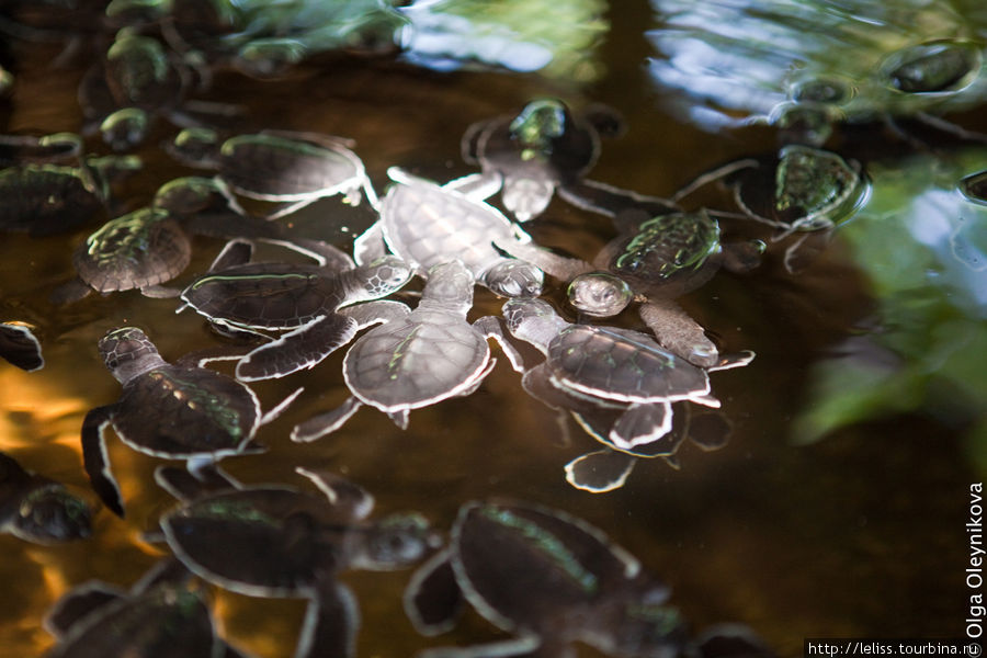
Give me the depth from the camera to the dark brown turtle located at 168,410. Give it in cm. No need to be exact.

roughly 29 cm

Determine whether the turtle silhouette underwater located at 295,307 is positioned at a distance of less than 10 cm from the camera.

no

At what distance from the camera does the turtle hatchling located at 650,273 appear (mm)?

roughly 328 mm

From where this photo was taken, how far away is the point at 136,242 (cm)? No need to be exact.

roughly 34 cm

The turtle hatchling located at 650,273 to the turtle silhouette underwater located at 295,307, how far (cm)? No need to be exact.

roughly 11 cm

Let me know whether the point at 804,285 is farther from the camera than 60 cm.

no

